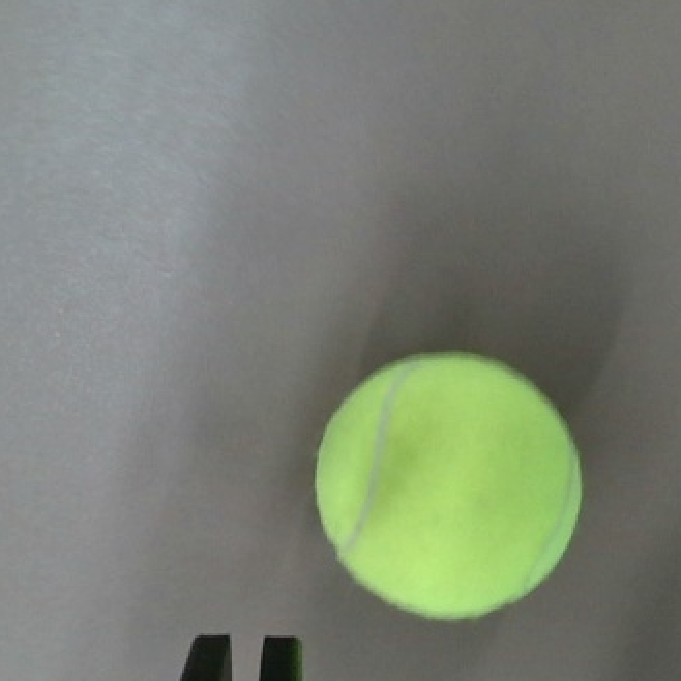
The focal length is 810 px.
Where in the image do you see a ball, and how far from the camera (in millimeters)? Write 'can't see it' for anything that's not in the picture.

(x=448, y=483), 158 mm

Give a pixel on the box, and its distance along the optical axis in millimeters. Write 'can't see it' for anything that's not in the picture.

can't see it

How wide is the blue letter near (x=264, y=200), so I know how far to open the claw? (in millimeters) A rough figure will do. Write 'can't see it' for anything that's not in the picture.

can't see it

